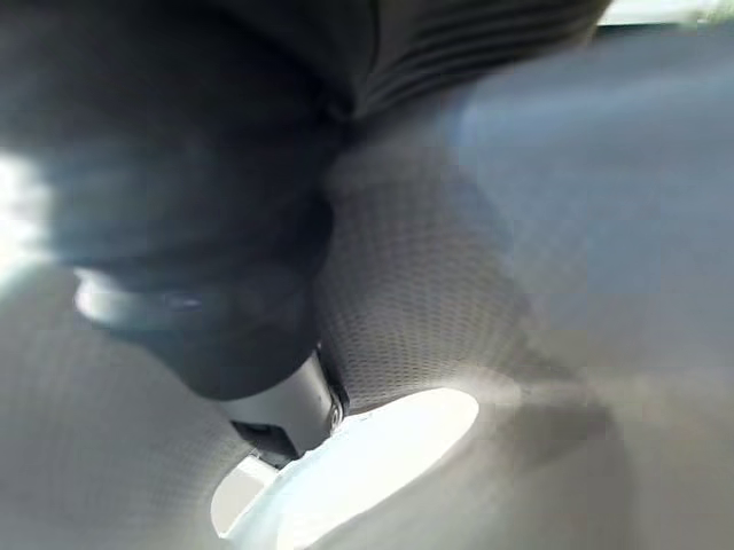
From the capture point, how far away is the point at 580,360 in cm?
11.0

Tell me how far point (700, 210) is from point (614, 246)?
0.64 inches

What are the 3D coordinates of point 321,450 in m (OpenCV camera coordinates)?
(-0.013, 0.055, 0.119)

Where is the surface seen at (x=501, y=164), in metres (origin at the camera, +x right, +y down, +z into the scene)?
(0.023, -0.021, 0.056)

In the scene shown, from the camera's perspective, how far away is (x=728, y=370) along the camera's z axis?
0.086 metres

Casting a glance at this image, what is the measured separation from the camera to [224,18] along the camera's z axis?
0.031m

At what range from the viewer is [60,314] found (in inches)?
2.89

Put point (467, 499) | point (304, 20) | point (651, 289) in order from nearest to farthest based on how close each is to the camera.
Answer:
point (304, 20) → point (651, 289) → point (467, 499)

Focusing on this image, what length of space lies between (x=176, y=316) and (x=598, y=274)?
9.4 cm

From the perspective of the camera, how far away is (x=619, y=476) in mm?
117

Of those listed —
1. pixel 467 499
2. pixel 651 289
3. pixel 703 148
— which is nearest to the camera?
pixel 703 148

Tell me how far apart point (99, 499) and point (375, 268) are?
0.278 feet

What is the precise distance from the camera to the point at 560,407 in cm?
12.7

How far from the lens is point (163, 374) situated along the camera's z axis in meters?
0.083

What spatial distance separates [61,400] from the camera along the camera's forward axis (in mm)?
71

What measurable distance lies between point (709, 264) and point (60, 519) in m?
0.155

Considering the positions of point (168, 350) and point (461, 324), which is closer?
point (168, 350)

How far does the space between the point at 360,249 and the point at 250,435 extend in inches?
2.18

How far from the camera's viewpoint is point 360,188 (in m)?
0.072

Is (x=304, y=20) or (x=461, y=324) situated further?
(x=461, y=324)

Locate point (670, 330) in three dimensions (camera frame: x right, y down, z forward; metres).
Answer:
(0.081, 0.010, 0.089)

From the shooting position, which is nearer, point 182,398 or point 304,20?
point 304,20
